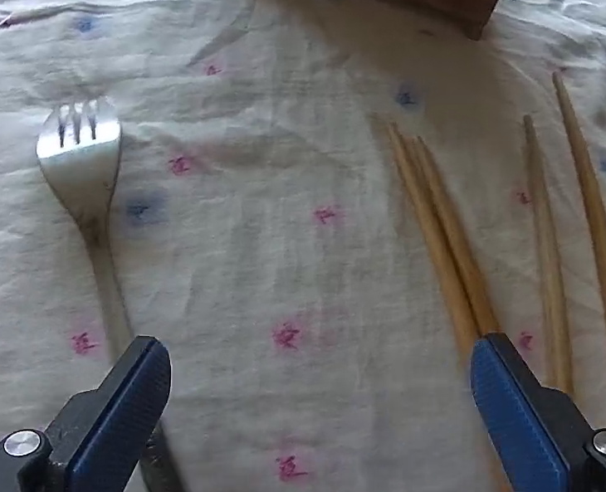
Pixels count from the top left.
<question>Of the point at (153, 356) and the point at (15, 490), which one is farther from the camera?
A: the point at (15, 490)
B: the point at (153, 356)</question>
<answer>B</answer>
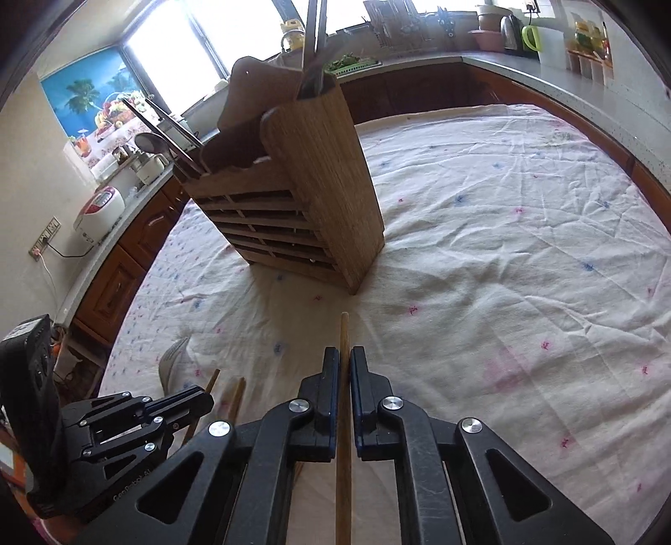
<question>Of the point at (158, 297) and the point at (362, 448), which one is farther from the camera?
A: the point at (362, 448)
B: the point at (158, 297)</question>
<answer>B</answer>
